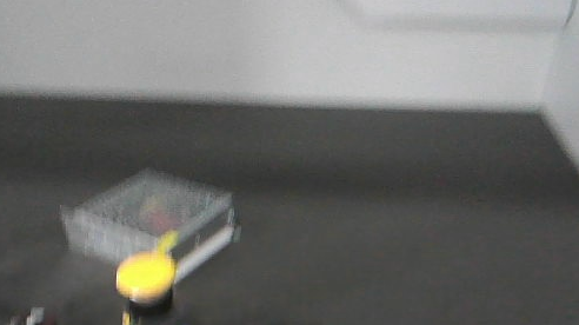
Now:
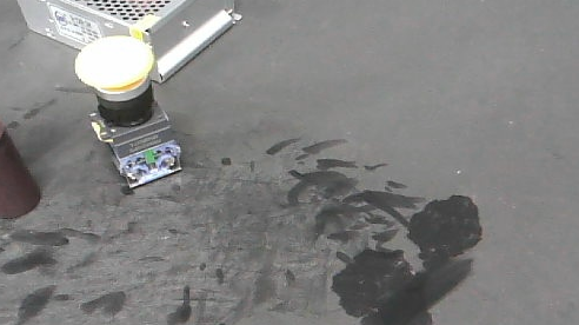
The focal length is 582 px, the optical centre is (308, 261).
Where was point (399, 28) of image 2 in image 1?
[365, 241]
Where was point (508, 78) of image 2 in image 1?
[452, 278]
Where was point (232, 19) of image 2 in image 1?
[233, 234]
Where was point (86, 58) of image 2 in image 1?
[123, 269]
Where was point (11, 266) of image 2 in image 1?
out of view
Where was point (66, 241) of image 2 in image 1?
out of view
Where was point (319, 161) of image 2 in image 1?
out of view
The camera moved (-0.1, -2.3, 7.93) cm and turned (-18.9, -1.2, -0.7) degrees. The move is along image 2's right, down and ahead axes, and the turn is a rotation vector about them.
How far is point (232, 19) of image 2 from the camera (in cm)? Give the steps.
Match in image 1: (233, 234)
Lens distortion: small
Without the rotation = (233, 234) rotated by (18.9, 1.2, 0.7) degrees = (242, 30)
Parallax in y = 30 − 19 = 11 px
Pixels from centre = 30 − 261 = -231 px
Depth = (focal length × move down − pixels from centre × move ahead) / parallax = (582 × (-2.3) − (-231) × 7.93) / 11 = (-1338.6 − (-1831.83)) / 11 = 493.23 / 11 = 44.8 cm
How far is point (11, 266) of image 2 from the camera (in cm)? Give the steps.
Match in image 1: out of view, so can't triangulate
Depth by eye ≈ 31.2 cm
